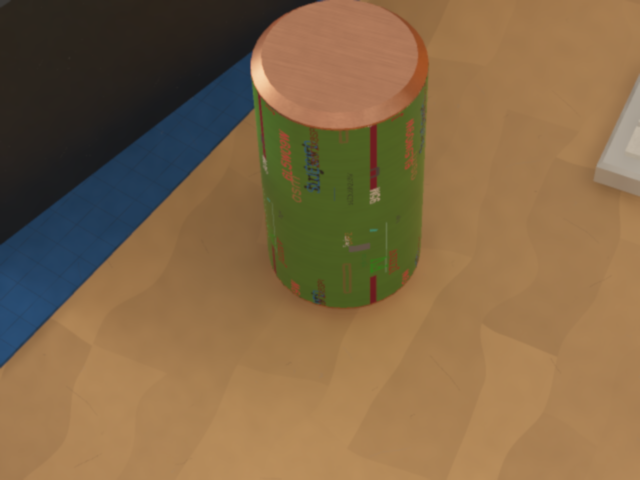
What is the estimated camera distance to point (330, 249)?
577 millimetres

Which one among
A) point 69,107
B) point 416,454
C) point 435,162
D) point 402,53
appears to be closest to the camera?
point 402,53

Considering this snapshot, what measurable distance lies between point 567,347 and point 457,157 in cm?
11.1

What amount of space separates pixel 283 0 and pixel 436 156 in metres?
0.11

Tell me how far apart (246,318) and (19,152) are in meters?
0.12

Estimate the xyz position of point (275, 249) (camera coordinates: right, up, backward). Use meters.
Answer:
(-0.019, -0.004, -0.604)

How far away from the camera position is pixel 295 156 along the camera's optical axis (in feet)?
1.77

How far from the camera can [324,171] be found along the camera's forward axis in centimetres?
53.9

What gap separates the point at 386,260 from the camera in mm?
591

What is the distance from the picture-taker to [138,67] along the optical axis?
64.3 centimetres

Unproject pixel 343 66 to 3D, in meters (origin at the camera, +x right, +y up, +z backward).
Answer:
(0.009, 0.064, -0.532)

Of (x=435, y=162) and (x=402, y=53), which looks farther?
(x=435, y=162)

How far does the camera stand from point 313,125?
520mm

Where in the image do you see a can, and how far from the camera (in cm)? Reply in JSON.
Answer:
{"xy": [342, 150], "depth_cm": 52.9}

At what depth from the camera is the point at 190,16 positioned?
0.65 m

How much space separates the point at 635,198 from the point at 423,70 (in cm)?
15.9

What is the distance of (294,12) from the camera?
550mm
